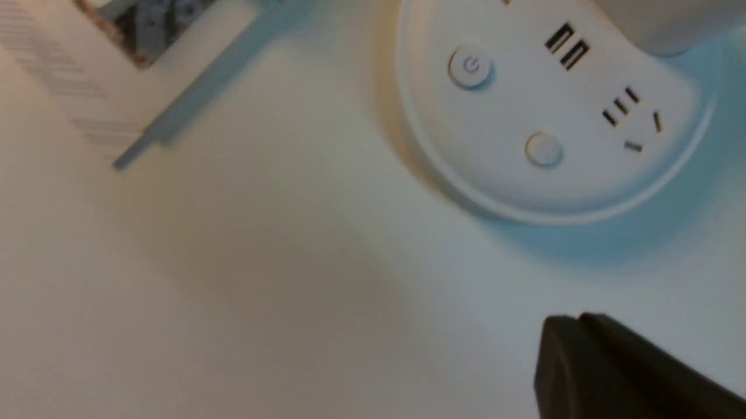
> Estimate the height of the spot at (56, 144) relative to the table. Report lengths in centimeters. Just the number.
0.0
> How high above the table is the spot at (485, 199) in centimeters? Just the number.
2.7
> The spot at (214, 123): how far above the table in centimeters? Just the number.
0.0
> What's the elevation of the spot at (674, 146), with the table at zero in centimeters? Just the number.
2.9
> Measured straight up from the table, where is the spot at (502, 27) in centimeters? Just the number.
3.1
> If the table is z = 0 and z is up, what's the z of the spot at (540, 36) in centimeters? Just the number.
3.1
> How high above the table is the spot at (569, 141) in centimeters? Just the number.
3.1
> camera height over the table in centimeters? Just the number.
22.8
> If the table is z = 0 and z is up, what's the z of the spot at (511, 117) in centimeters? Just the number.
3.0
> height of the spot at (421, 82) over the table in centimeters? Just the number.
2.9
